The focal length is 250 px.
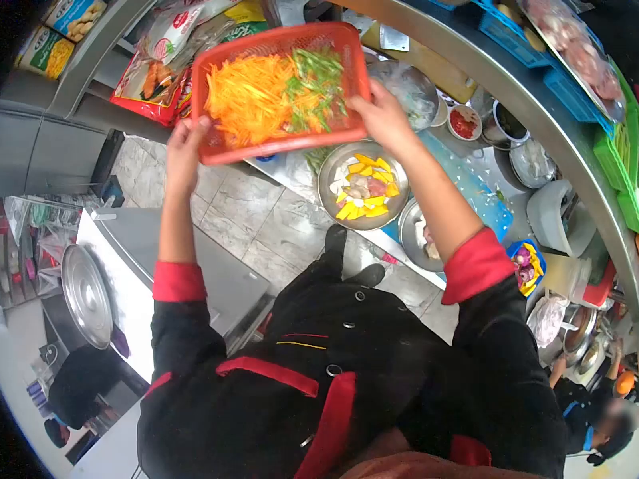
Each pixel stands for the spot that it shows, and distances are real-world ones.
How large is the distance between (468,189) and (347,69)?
463mm

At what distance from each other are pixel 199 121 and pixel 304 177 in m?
0.343

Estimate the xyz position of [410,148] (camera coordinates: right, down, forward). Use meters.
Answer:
(0.120, -0.124, 0.301)

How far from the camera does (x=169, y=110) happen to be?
41.5 cm

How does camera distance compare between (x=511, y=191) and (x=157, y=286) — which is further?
(x=511, y=191)

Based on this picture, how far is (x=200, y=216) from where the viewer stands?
1555 millimetres

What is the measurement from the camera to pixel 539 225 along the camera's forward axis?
0.536 m

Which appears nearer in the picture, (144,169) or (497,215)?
(497,215)

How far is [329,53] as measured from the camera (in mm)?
365

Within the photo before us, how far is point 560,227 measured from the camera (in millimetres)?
429

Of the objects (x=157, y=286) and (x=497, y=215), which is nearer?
(x=157, y=286)

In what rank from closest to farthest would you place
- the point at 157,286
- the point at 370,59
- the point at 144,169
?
the point at 157,286 → the point at 370,59 → the point at 144,169

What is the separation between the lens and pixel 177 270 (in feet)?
1.112

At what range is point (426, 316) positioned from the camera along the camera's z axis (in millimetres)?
1514

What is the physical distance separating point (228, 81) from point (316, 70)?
6.42 inches

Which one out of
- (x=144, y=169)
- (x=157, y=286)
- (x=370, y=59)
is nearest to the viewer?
(x=157, y=286)

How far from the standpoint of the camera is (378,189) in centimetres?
57.3

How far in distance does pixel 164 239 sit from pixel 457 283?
0.452 metres

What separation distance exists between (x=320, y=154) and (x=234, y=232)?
3.667ft

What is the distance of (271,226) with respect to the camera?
1517mm

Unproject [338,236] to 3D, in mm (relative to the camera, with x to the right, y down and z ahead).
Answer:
(112, -18, 1427)

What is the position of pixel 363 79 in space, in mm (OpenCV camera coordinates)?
(61, -248, 317)

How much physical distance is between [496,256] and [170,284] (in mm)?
486
